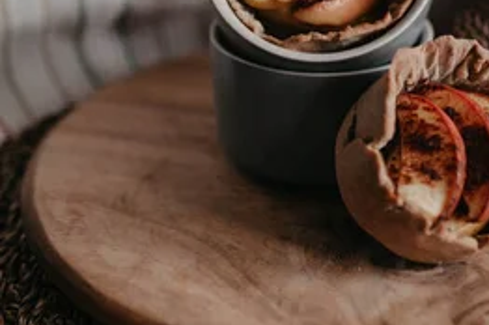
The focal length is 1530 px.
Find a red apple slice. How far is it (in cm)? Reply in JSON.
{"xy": [476, 157], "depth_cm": 59.0}
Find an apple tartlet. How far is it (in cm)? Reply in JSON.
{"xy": [445, 152], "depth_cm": 58.5}
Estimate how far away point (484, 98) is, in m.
0.62
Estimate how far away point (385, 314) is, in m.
0.58
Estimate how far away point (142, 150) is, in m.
0.70
